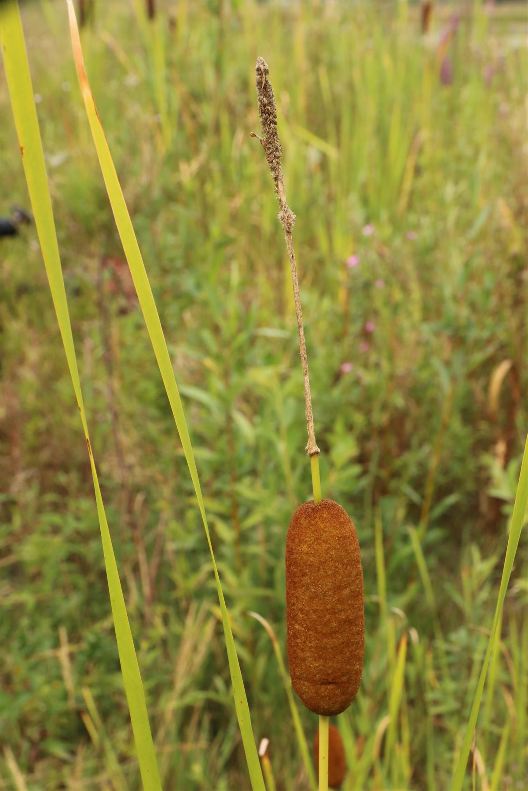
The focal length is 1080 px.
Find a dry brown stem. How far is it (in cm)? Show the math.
Pixel: (284, 218)
Opposite edges: (259, 57), (316, 452)
Size in pixels = √((316 − 259)² + (452 − 57)²) = 399 px
Physical size ≈ 13.2 cm
Depth = focal length × physical size / size in pixels = 1080 × 13.2 / 399 = 35.7 cm
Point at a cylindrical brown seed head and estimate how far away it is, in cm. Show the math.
Pixel: (324, 607)
Opposite edges: (320, 503), (328, 715)
Size in pixels = √((328 − 320)² + (715 − 503)²) = 212 px
Physical size ≈ 7.6 cm
Depth = focal length × physical size / size in pixels = 1080 × 7.6 / 212 = 38.7 cm
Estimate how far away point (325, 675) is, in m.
0.39
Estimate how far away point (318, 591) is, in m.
0.39
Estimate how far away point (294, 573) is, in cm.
38.9
